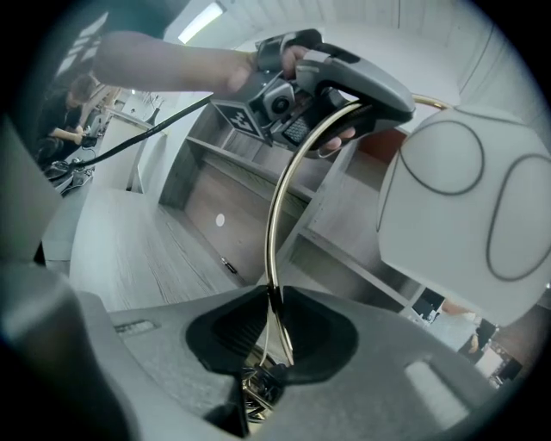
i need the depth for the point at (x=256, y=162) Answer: 45.0cm
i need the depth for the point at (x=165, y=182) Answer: 48.1cm
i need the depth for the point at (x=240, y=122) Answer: 14.0cm
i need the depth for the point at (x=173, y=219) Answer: 48.5cm
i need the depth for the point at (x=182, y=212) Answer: 58.6cm
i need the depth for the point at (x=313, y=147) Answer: 13.9cm
